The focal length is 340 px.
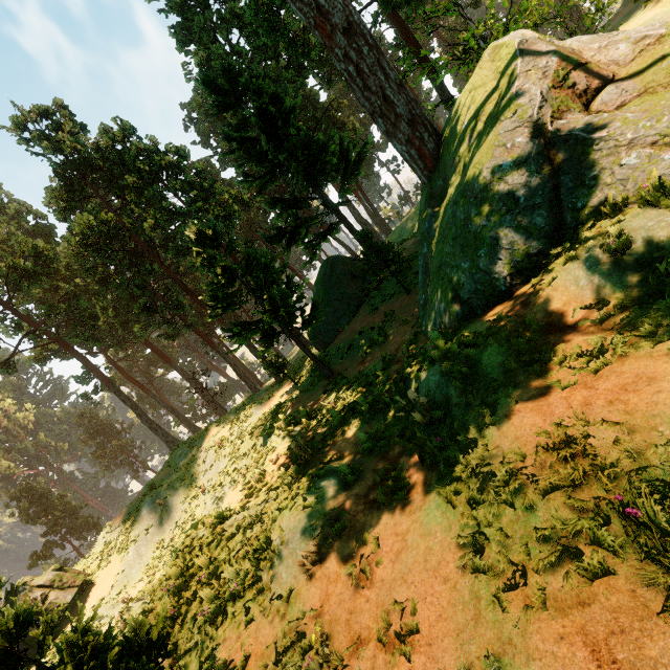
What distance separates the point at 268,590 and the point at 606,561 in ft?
18.5

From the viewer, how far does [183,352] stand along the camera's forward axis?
7425cm

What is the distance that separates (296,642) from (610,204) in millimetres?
8755

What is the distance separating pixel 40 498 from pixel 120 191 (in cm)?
4956

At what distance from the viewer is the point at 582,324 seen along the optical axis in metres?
5.09

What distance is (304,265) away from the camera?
70.5ft

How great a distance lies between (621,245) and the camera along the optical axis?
17.0 ft

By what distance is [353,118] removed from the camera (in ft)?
165

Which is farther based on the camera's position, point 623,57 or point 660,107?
point 623,57

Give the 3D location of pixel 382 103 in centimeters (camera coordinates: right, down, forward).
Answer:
(173, -841, 1215)

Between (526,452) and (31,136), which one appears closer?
(526,452)

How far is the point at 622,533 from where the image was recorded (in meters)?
3.01

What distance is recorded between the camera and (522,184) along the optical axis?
23.3 ft

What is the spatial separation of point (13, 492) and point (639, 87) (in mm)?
71959

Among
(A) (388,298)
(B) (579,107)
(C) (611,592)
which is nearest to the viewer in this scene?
(C) (611,592)

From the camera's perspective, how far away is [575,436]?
3.67 metres

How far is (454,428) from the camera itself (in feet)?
19.2

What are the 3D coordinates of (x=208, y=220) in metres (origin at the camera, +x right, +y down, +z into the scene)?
(-10.13, -9.21, 26.91)

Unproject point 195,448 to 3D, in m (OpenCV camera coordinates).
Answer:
(-11.46, 9.31, 27.47)

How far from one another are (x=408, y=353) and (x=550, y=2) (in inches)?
716

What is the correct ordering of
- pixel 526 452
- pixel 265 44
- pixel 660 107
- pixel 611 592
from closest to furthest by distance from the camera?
pixel 611 592 → pixel 526 452 → pixel 660 107 → pixel 265 44

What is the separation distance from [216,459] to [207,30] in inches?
1602

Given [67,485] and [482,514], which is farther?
[67,485]
